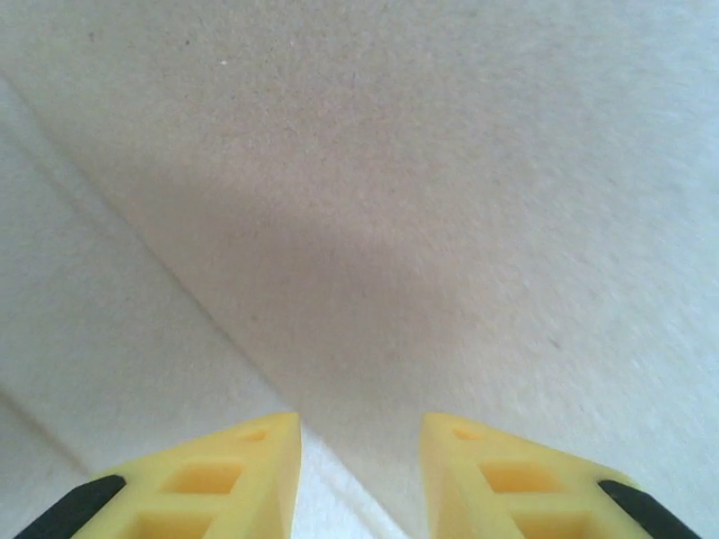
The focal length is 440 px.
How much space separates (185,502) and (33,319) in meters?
0.089

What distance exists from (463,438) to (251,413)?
62mm

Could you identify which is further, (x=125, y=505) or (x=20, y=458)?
(x=20, y=458)

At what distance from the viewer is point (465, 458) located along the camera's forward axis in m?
0.070

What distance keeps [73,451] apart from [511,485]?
4.50 inches

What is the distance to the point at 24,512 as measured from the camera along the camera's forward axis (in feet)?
0.372

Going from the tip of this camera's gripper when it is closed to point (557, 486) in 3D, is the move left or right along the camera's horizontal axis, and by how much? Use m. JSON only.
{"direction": "right", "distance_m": 0.029}

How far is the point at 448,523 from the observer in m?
0.070

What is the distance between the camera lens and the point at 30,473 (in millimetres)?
115

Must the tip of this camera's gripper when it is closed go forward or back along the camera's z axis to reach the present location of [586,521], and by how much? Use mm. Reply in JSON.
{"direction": "back", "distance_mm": 37}

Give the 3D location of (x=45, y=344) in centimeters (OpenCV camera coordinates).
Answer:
(-8.4, 2.0, 11.8)

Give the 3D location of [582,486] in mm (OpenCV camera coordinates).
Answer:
(32, 31, 62)

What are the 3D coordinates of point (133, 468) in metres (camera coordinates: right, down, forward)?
(-0.034, 0.030, 0.067)

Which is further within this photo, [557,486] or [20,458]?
[20,458]

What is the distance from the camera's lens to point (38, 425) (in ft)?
0.385

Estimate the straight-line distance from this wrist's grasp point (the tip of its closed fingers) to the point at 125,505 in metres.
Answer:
0.048

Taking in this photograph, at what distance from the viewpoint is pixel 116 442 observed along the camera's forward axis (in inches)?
4.67

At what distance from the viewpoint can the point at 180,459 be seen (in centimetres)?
7.0

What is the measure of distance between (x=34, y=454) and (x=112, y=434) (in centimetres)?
2.0

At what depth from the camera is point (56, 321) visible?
119mm

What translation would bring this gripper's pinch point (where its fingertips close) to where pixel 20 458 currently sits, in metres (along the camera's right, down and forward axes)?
(-0.089, 0.015, 0.021)

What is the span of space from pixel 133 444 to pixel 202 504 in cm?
7.2

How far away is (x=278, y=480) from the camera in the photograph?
0.237 ft

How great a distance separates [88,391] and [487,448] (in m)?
0.106
